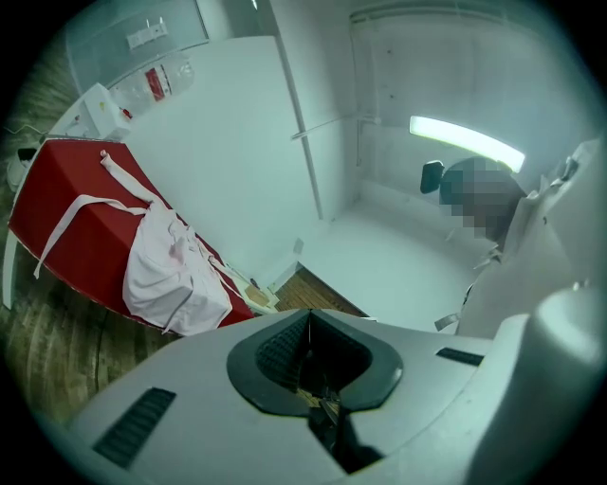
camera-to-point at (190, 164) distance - 0.78 m
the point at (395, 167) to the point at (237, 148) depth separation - 0.75 m
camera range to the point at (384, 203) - 2.20 m
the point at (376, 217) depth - 2.20 m
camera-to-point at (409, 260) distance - 1.64 m
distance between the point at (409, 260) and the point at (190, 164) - 2.47 m
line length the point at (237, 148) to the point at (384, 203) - 2.25 m
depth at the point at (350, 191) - 2.29 m
